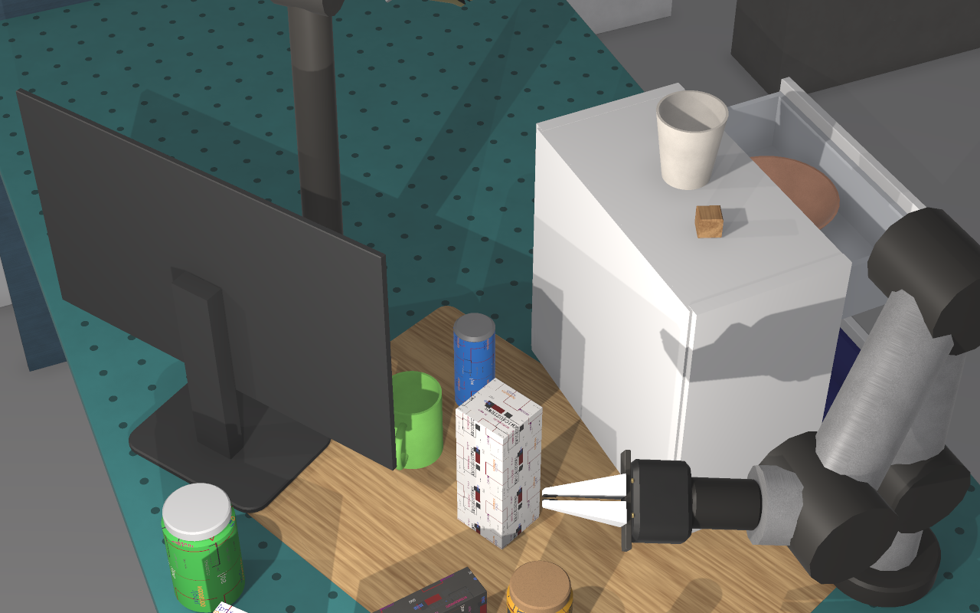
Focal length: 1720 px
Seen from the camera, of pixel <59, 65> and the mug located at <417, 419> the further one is pixel <59, 65>.
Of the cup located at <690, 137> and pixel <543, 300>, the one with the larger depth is pixel <543, 300>.
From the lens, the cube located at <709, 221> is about six feet away.
